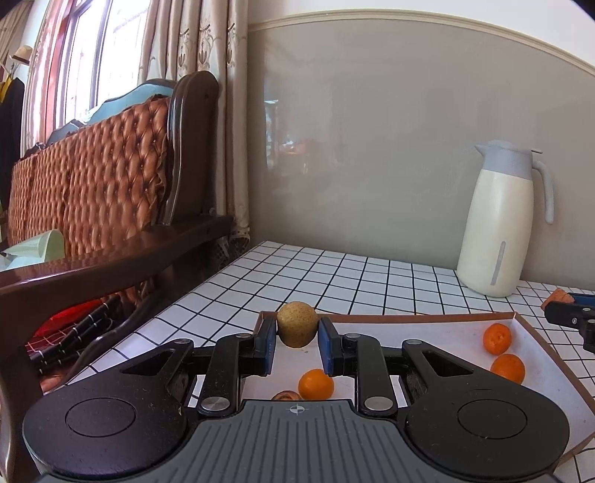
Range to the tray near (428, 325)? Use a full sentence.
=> The distance from the camera to the tray near (428, 325) is 283 millimeters.
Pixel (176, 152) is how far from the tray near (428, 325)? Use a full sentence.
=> distance from the tray near (428, 325) to pixel (176, 152) is roughly 523 millimeters
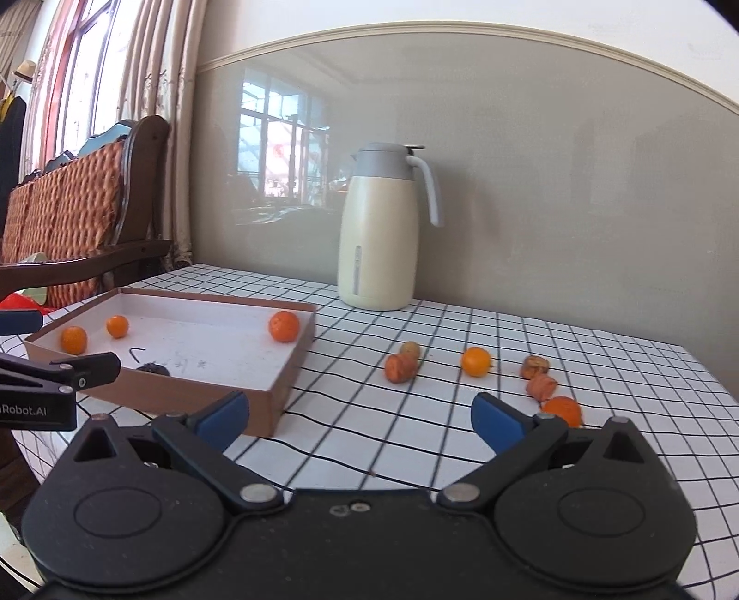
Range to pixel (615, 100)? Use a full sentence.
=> The distance from the camera to pixel (615, 100) is 415 millimeters.
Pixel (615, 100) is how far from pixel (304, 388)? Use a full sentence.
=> distance from pixel (304, 388) to pixel (615, 100) is roughly 713 millimeters
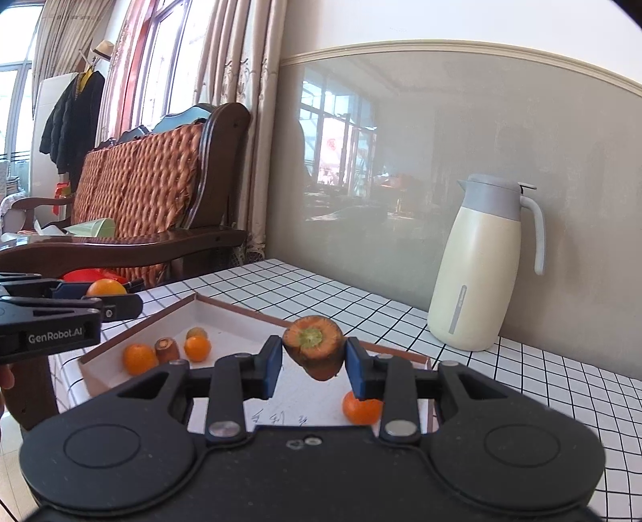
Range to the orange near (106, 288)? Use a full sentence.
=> The distance from the camera to the orange near (106, 288) is 179 millimeters.
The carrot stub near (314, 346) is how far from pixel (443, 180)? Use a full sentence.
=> distance from pixel (443, 180) to the carrot stub near (314, 346) is roughly 507 millimeters
